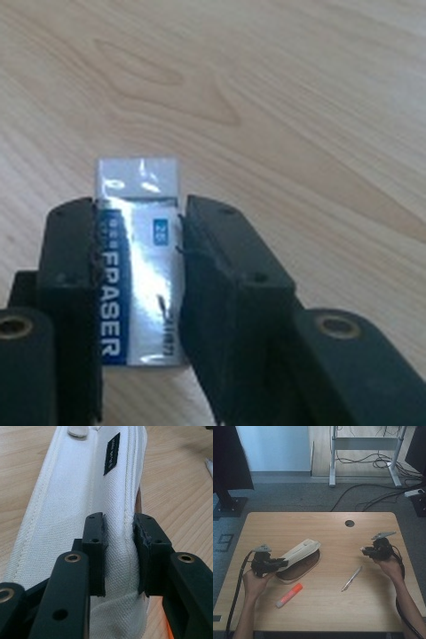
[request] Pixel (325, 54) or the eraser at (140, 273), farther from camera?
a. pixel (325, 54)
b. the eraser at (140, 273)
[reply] a
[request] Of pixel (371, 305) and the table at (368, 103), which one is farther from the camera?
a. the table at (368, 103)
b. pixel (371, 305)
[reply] a
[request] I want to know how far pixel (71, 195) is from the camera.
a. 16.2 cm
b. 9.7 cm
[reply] a
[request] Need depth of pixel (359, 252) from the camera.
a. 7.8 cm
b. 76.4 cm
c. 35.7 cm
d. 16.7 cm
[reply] d
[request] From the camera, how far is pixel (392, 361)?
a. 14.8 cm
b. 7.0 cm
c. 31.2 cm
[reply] b
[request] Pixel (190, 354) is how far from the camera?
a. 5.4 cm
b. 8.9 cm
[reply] b
